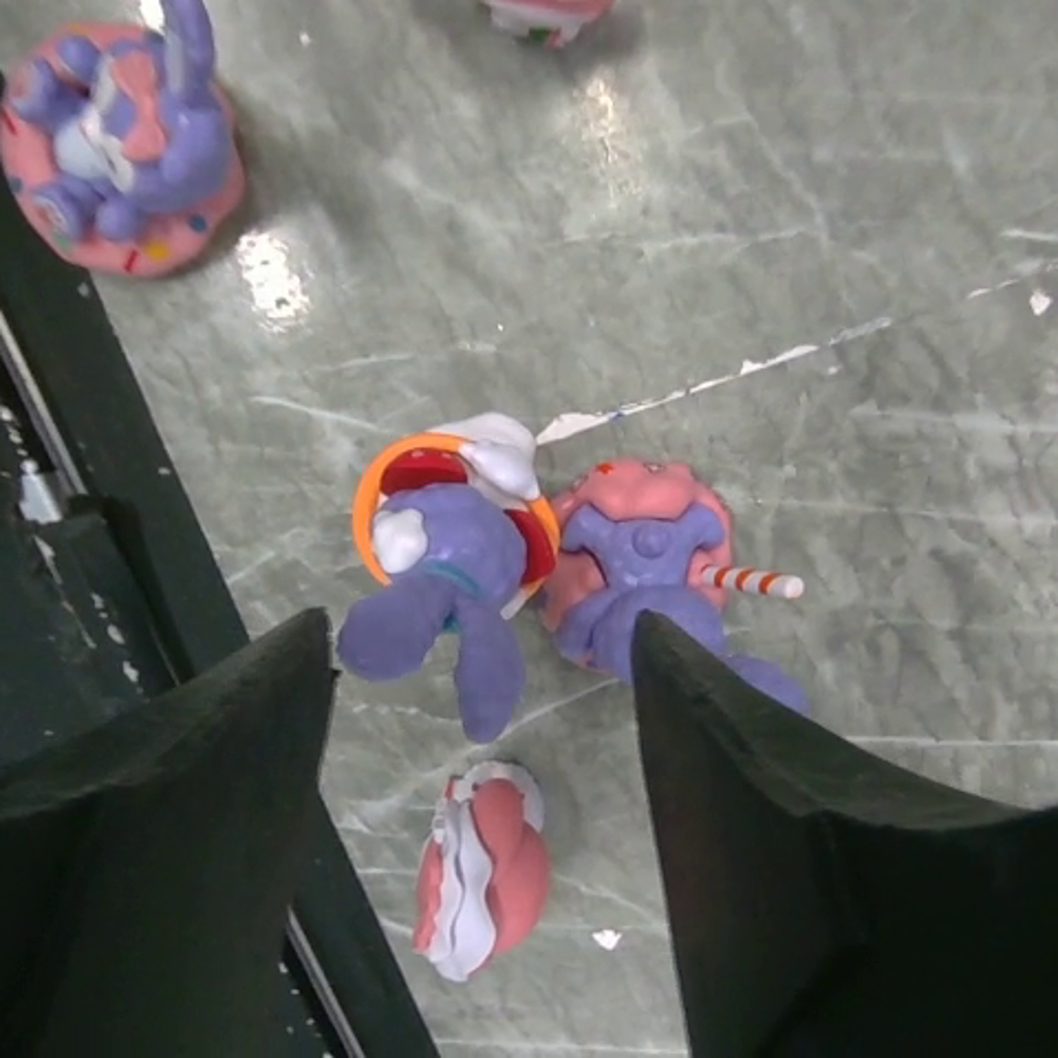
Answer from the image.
- the pink-red rounded toy actual length: 6.3 centimetres.
- the pink-red rounded toy depth value: 22.9 centimetres.
- the pink-red rounded toy aperture needed: 3.6 centimetres.
